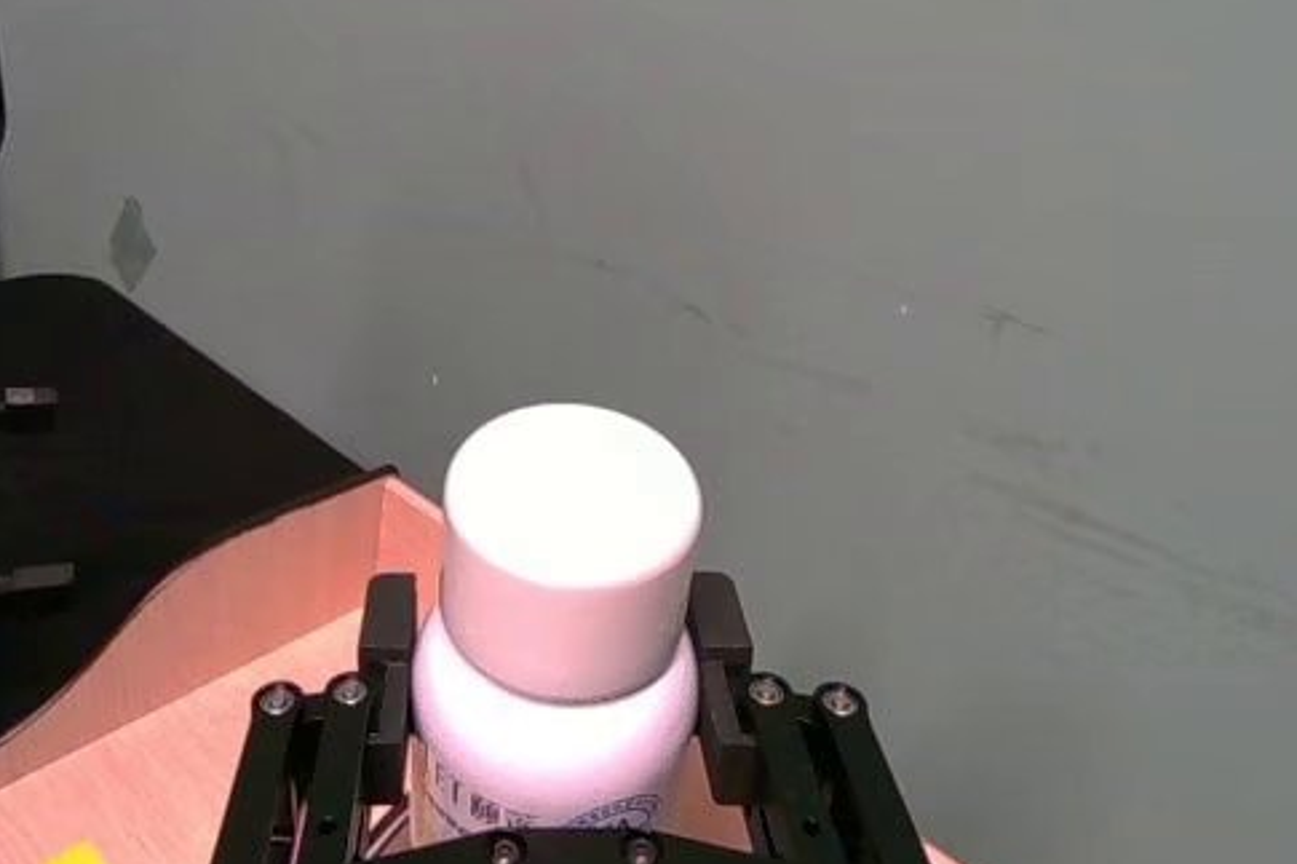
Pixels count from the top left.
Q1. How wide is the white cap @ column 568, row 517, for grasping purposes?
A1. 3.1 cm

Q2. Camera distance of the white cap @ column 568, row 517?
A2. 13.4 cm

